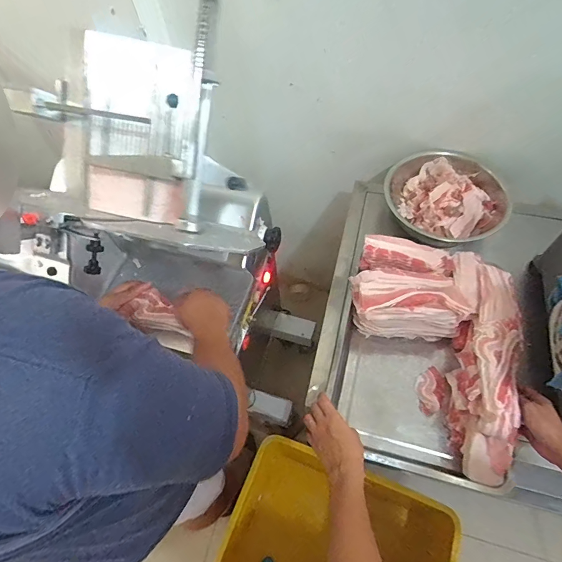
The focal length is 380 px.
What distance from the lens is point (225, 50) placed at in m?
1.023

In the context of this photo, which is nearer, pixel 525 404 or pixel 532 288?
pixel 525 404

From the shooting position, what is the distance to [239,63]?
1031 mm

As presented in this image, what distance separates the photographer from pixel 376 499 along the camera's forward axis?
3.492 ft

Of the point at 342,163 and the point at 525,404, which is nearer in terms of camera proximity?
the point at 525,404

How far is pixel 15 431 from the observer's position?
0.845ft

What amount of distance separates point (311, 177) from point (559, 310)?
2.601 ft

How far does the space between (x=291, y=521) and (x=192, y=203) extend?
0.933m

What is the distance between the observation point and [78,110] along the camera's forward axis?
0.758 meters

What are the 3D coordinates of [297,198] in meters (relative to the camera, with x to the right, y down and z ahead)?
(0.057, -0.284, 1.298)

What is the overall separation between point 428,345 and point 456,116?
722 millimetres

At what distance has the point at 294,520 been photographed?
3.600ft

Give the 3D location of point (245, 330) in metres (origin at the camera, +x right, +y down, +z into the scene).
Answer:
(-0.093, 0.131, 0.995)

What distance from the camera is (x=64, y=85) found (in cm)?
78.1

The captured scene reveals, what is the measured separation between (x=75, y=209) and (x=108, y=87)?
260 millimetres

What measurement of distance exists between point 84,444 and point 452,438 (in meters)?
0.654

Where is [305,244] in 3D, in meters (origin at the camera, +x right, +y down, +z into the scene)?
(0.094, -0.140, 1.447)

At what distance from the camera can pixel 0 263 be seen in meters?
0.817

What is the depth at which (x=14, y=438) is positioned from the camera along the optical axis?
257 mm

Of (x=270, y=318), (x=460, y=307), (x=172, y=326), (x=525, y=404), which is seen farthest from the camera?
(x=270, y=318)

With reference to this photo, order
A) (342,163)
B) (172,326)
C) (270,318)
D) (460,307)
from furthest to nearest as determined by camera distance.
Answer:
(270,318) → (342,163) → (172,326) → (460,307)

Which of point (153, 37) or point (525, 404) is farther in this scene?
point (153, 37)

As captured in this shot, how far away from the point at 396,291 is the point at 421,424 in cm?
26.2
